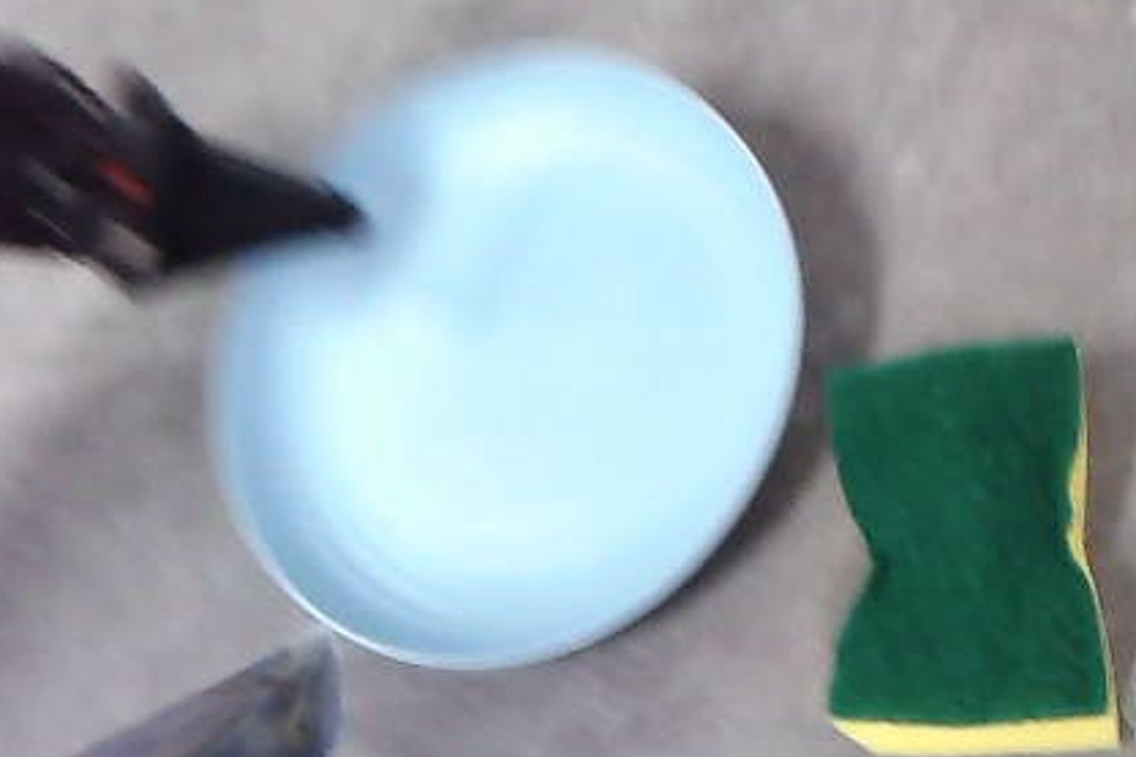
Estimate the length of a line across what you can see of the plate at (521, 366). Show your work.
Actual size ≈ 20.4 cm
Edge pixels: (316, 619), (710, 108)
Apparent size = √((710 − 316)² + (619 − 108)²) = 645 px
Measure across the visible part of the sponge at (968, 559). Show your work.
Actual size ≈ 10.3 cm
Edge pixels: (960, 347), (977, 755)
Apparent size = √((977 − 960)² + (755 − 347)²) = 408 px
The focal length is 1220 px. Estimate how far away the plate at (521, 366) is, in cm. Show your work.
Depth = focal length × actual size ÷ apparent size = 1220 × 20.4 ÷ 645 = 38.6 cm
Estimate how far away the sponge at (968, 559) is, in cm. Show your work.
Depth = focal length × actual size ÷ apparent size = 1220 × 10.3 ÷ 408 = 30.8 cm
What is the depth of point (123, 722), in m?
0.436
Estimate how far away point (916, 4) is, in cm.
42.2
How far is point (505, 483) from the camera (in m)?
0.400
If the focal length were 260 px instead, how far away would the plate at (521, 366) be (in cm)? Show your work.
Depth = focal length × actual size ÷ apparent size = 260 × 20.4 ÷ 645 = 8.2 cm
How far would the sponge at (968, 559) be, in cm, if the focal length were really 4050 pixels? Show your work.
Depth = focal length × actual size ÷ apparent size = 4050 × 10.3 ÷ 408 = 102.2 cm
